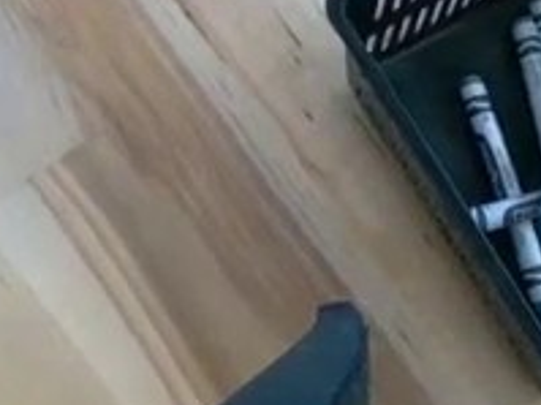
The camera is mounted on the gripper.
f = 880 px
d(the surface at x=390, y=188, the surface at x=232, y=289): 62 millimetres
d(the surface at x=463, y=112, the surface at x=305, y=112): 55 millimetres
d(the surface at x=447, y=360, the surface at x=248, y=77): 113 millimetres
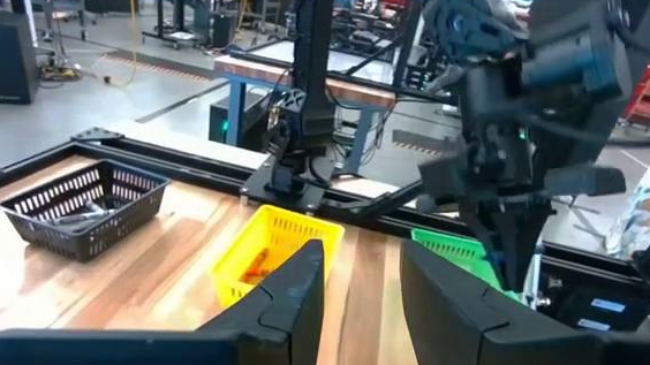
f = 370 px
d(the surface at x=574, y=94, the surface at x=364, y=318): 304 millimetres
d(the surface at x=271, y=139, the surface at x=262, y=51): 1475 millimetres
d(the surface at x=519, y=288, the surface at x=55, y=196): 536 millimetres
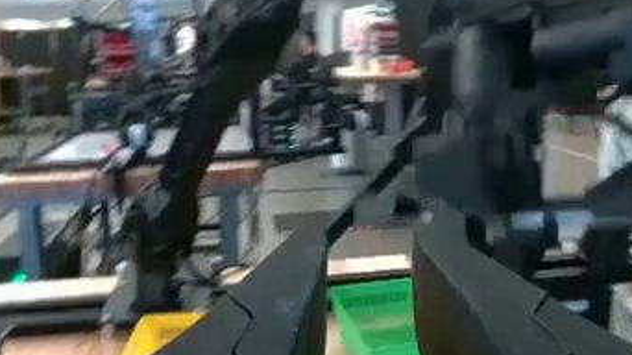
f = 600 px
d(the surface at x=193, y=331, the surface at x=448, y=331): 35 millimetres
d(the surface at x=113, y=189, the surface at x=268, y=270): 1694 millimetres
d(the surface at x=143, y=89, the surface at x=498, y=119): 1636 millimetres
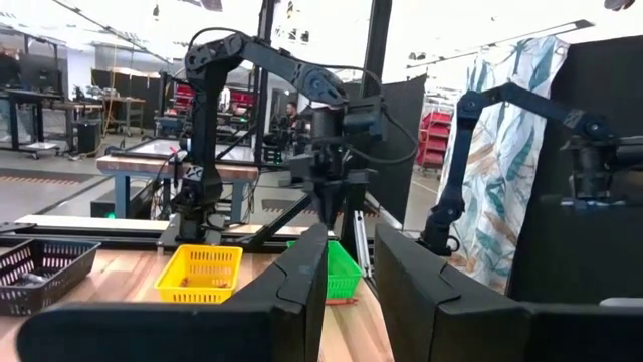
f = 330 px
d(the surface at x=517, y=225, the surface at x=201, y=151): 1743 millimetres
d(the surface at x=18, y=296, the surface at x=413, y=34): 4415 millimetres
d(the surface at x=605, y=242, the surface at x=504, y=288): 601 millimetres
